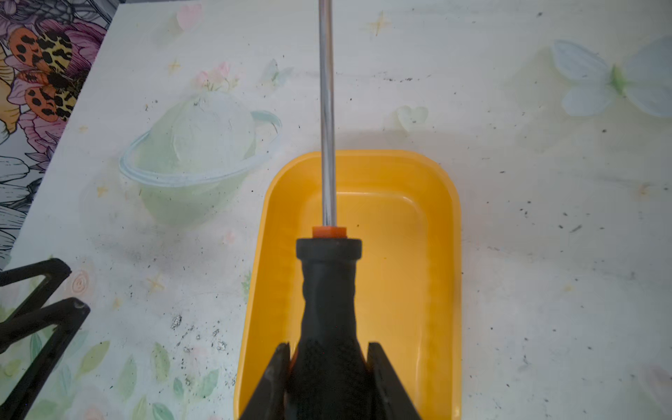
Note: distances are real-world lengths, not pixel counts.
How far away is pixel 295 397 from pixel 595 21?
0.41 m

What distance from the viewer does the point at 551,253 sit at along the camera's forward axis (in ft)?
0.70

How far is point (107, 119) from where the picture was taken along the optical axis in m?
0.41

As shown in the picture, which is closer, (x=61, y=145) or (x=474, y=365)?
(x=474, y=365)

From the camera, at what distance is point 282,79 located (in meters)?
0.33

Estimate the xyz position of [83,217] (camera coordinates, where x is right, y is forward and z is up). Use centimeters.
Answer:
(-39.2, 37.3, 0.3)

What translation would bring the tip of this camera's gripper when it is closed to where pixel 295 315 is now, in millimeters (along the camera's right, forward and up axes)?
(-36, 162, -48)

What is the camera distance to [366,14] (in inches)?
12.40

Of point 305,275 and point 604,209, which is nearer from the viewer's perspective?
point 305,275

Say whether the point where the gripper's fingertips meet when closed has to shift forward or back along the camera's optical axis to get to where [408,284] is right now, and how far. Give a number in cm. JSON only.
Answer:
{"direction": "forward", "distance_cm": 14.2}

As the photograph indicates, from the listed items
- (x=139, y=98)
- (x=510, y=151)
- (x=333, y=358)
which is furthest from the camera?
(x=139, y=98)

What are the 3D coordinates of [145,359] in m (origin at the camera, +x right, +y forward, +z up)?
(-0.233, 0.295, -0.165)

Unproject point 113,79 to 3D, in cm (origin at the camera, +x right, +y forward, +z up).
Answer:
(-39.1, 42.4, 23.5)

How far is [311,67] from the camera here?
0.32 meters

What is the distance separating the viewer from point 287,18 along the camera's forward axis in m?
0.35

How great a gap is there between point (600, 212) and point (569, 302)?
0.08m

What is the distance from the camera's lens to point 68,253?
0.36 meters

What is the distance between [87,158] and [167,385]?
1.230ft

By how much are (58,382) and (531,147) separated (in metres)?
0.64

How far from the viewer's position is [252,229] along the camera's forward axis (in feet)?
0.97

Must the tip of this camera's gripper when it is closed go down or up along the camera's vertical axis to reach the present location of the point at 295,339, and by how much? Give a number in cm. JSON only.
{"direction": "down", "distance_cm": 7.0}

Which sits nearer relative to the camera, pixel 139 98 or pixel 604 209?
pixel 604 209

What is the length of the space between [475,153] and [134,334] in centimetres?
46.1

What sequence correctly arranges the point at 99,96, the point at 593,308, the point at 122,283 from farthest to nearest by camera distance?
the point at 99,96 > the point at 122,283 > the point at 593,308

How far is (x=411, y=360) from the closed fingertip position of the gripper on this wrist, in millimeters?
168

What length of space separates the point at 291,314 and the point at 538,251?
0.25 m

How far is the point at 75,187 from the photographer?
39.2cm
